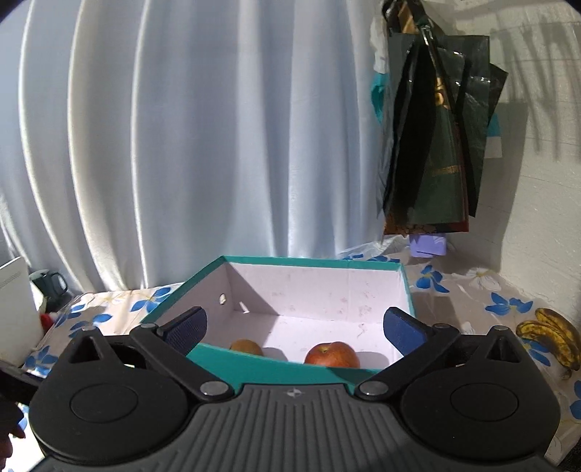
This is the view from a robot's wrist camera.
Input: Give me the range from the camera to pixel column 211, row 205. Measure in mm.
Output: ~569 mm
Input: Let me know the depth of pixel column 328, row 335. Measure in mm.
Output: ~395 mm
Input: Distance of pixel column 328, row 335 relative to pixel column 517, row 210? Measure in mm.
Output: ~455 mm
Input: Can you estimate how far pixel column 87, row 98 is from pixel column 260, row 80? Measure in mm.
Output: ~380 mm
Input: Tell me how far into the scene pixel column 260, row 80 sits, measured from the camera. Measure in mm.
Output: ~490 mm
